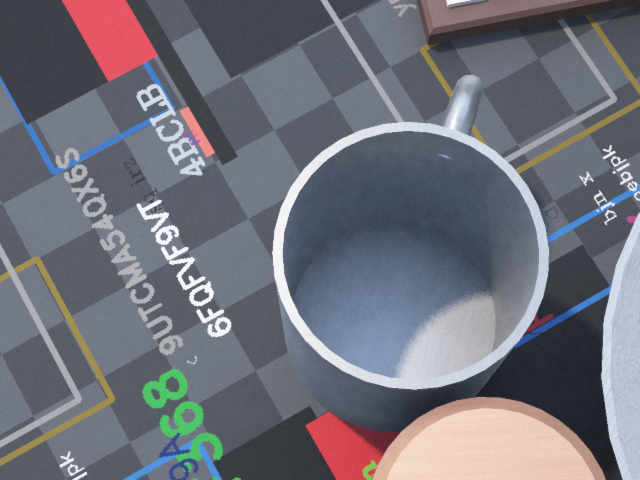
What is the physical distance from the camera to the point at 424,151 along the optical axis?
426 millimetres

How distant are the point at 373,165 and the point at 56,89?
0.530 ft

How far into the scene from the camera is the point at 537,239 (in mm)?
399

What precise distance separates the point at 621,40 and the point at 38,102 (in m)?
0.24

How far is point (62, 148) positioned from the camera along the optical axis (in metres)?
0.52

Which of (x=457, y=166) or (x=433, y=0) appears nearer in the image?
(x=457, y=166)

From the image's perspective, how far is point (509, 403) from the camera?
0.39 metres

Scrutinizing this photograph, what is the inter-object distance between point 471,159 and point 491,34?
0.443 ft

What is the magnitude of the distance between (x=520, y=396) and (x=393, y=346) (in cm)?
5.3

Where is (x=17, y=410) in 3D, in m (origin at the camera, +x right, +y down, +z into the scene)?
(-0.116, 0.066, 0.496)

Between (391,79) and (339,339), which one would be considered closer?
(339,339)

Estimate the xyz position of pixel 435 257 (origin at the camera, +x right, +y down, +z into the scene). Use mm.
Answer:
(45, 7, 507)

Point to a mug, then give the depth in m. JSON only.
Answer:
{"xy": [407, 267], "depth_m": 0.506}

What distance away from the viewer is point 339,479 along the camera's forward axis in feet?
1.60

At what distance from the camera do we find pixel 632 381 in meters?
0.47

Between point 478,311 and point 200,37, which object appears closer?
point 478,311

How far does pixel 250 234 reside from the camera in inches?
20.24

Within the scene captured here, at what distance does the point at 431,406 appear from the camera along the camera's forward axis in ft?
1.41
